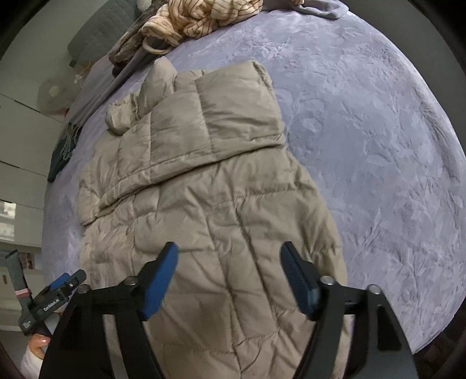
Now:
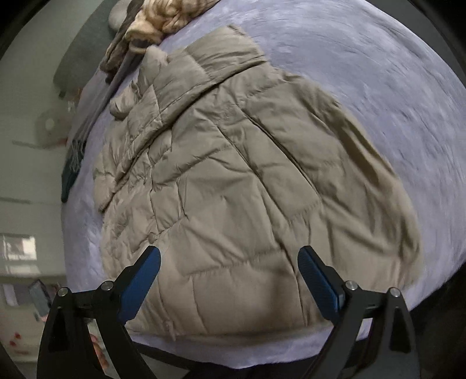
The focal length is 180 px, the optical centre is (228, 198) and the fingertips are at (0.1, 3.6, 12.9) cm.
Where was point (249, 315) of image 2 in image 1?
out of view
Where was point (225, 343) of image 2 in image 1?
out of view
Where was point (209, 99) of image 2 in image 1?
[204, 180]
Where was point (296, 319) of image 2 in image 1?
out of view
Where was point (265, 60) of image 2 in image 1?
[282, 143]
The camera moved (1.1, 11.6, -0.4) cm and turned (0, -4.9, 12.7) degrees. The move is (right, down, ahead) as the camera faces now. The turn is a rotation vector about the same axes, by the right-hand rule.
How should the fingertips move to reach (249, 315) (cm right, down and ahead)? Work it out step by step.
In image 1: out of view, so can't triangulate
Estimated depth ≈ 12.8 cm
Right of the camera ≈ 1.8 cm
Down from the camera ≈ 9.8 cm
Offset = (right, down, depth) - fingertips = (1.8, 9.8, 12.8) - (0.1, 3.6, 12.9) = (1.7, 6.2, -0.1) cm
Between the fingers? no
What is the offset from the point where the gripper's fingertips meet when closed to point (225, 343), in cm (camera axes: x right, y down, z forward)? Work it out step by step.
In image 1: out of view, so can't triangulate
Estimated depth ≈ 13.8 cm
Right of the camera ≈ -0.3 cm
Down from the camera ≈ 14.6 cm
Offset = (right, down, depth) - fingertips = (-0.3, 14.6, 13.8) - (0.1, 3.6, 12.9) = (-0.4, 11.0, 0.9) cm
Between the fingers? no
